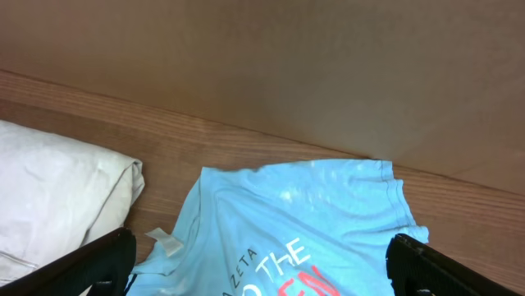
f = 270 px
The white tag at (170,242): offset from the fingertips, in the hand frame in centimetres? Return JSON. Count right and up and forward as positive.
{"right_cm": -13.1, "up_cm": -21.1, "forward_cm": 20.6}
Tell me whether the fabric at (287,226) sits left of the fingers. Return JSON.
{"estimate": false}
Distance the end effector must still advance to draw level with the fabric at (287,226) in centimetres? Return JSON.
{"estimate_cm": 24.2}
